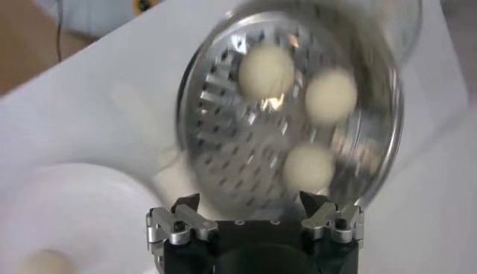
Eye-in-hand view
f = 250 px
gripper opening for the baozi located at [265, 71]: 7 centimeters
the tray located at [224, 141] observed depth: 34 centimeters
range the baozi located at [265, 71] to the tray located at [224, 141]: 11 centimeters
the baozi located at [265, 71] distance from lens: 31 centimeters
